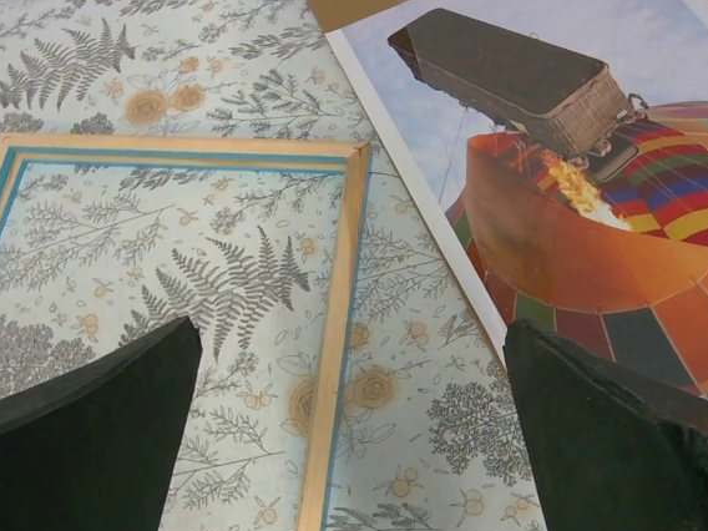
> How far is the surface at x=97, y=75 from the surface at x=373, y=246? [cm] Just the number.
32.4
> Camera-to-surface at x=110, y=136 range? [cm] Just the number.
46.0
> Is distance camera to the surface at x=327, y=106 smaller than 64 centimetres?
Yes
